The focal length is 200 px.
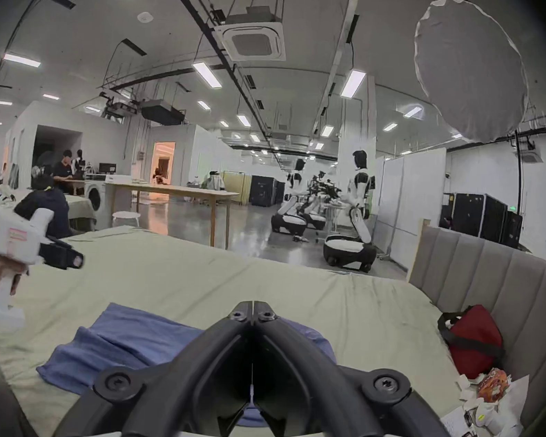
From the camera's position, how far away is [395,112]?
6.118 meters

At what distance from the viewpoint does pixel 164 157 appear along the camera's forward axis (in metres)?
7.037

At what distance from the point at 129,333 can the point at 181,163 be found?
755.9cm

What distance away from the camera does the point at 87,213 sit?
144.4 centimetres

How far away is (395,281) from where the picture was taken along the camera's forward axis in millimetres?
946

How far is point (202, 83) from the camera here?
652.2cm

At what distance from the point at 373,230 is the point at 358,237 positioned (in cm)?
157.0

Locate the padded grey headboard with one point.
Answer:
(498, 285)

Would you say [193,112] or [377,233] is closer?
[377,233]

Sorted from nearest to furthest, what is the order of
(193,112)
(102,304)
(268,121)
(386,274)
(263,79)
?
(102,304)
(386,274)
(263,79)
(193,112)
(268,121)

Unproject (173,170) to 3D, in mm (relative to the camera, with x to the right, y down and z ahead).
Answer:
(-3838, -1918, 6827)

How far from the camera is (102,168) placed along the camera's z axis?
16.692 feet

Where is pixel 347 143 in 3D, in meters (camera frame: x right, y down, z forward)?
(2.312, -2.307, 5.519)

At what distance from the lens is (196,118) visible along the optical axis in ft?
25.731

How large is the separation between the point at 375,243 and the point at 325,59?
5365 mm

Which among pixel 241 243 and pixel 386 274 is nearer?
pixel 386 274

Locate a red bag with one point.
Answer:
[475, 346]

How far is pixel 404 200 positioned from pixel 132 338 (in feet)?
11.528

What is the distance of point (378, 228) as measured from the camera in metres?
3.604
